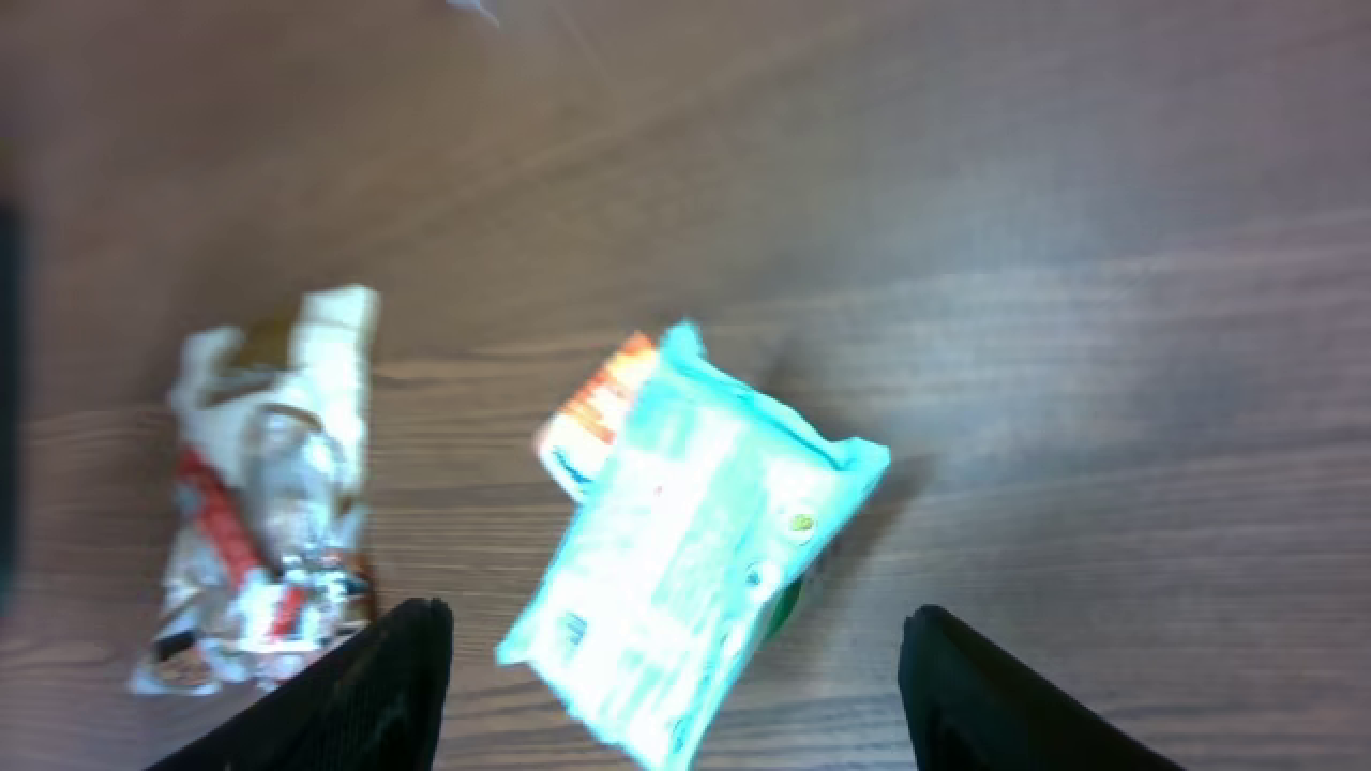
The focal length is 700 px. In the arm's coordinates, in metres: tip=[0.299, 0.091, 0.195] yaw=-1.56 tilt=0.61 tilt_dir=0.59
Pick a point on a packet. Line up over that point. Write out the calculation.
Packet: at (725, 493)
Where the gripper would land: (814, 537)
Offset right in the image ≈ -0.026 m
Offset up in the image ≈ 0.011 m
Image right, in the arm's axes = (cos(yaw), sin(yaw)) = (cos(-1.56), sin(-1.56)) = (0.011, -1.000)
Image up, in the arm's axes = (-sin(yaw), cos(yaw)) = (1.000, 0.011)
Move = offset right * image right + offset up * image up = -0.026 * (0.011, -1.000) + 0.011 * (1.000, 0.011) = (0.011, 0.026) m
Goal = tip + move = (0.299, 0.091) + (0.011, 0.026) = (0.310, 0.117) m
Distance to move = sqrt(0.011^2 + 0.026^2) = 0.028 m
Lined up before the move (within 0.02 m)? 0.028 >= 0.02, so no
